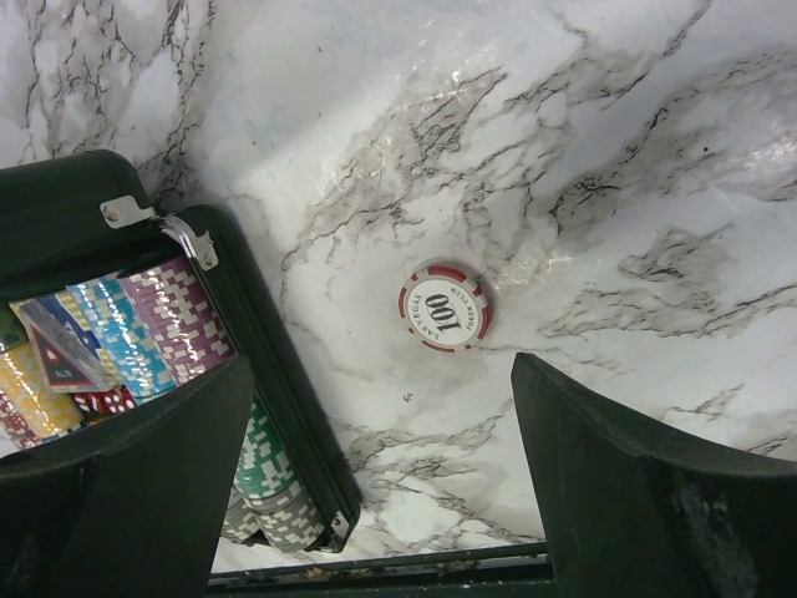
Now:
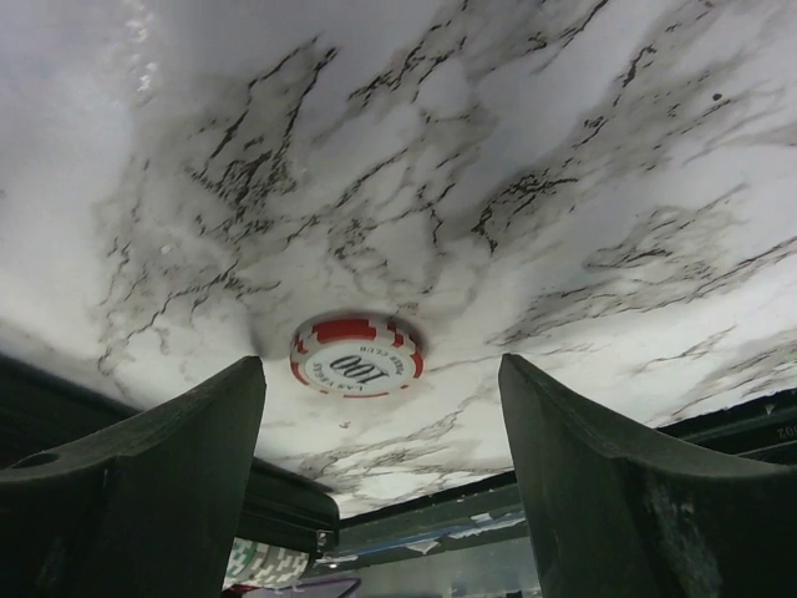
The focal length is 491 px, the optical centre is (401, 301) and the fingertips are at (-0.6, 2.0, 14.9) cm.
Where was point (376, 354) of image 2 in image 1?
[460, 299]
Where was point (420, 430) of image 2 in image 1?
[462, 431]
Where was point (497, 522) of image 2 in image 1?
out of view
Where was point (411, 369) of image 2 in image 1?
[478, 325]
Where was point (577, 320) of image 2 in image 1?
[609, 328]
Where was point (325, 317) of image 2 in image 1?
[438, 260]
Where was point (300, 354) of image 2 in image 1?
[411, 281]
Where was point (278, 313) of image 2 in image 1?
[411, 247]
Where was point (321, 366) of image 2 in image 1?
[420, 300]
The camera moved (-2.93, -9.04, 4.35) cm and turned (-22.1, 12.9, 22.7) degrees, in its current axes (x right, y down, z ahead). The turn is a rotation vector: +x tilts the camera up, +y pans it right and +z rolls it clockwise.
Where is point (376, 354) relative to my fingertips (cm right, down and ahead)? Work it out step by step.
In image 1: (460, 299)
Lens distortion: small
With the camera's turn undone = (460, 299) rotated by (22.1, -12.9, -22.7) degrees = (305, 101)
Disparity in y = 101 - 354 = -253 px
Pixels from centre = 101 - 301 = -200 px
Depth = (focal length * move down - pixels from centre * move ahead) / disparity = (491 * (-9.04) - (-200) * 4.35) / (-253) = (-4438.64 - (-870)) / (-253) = -3568.64 / (-253) = 14.1 cm
Right of the camera = (x - centre x) * depth / focal length = (376 - 401) * 14.1 / 491 = -0.7 cm
Down from the camera = (y - centre y) * depth / focal length = (354 - 301) * 14.1 / 491 = 1.5 cm
Offset = (right, down, depth) - fingertips = (-0.7, 1.5, 14.1) - (-0.6, 2.0, 14.9) = (-0.1, -0.5, -0.8) cm
Between the fingers? yes
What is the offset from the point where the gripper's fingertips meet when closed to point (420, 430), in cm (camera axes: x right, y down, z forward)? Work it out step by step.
In image 1: (462, 431)
Lens distortion: small
With the camera's turn undone = (462, 431) rotated by (22.1, -12.9, -22.7) degrees = (360, 231)
Disparity in y = 231 - 430 = -199 px
Pixels from centre = 231 - 301 = -70 px
Depth = (focal length * move down - pixels from centre * move ahead) / disparity = (491 * (-9.04) - (-70) * 4.35) / (-199) = (-4438.64 - (-304.5)) / (-199) = -4134.14 / (-199) = 20.8 cm
Right of the camera = (x - centre x) * depth / focal length = (420 - 401) * 20.8 / 491 = 0.8 cm
Down from the camera = (y - centre y) * depth / focal length = (430 - 301) * 20.8 / 491 = 5.5 cm
Offset = (right, down, depth) - fingertips = (0.8, 5.5, 20.8) - (-0.6, 2.0, 14.9) = (1.4, 3.5, 5.9) cm
Between the fingers? no
